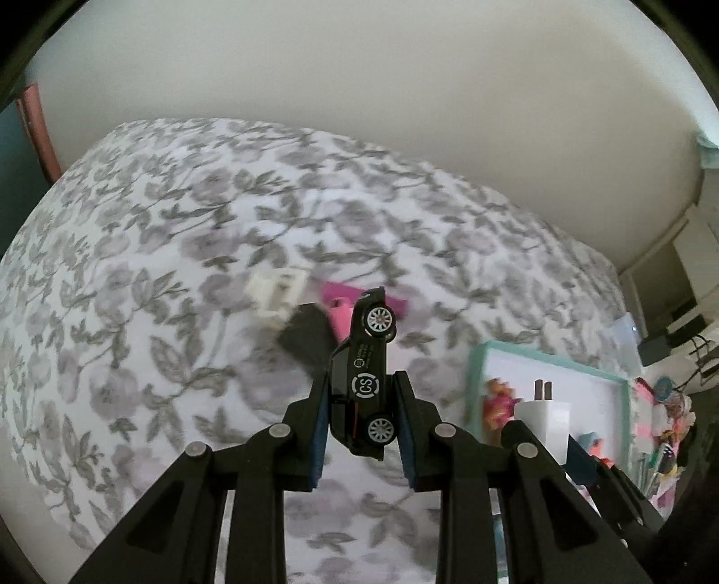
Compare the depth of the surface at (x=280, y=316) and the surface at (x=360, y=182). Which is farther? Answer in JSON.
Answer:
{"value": "surface at (x=360, y=182)"}
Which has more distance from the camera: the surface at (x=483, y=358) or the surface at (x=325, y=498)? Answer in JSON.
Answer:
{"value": "surface at (x=483, y=358)"}
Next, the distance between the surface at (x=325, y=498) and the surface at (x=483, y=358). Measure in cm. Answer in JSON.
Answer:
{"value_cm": 18.4}
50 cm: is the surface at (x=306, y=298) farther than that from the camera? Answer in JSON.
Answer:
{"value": false}
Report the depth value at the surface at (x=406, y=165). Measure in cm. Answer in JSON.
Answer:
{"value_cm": 39.5}
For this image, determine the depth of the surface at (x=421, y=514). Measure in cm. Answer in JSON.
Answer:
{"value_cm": 18.7}
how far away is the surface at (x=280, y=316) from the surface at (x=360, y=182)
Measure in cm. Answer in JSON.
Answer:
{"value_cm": 23.5}
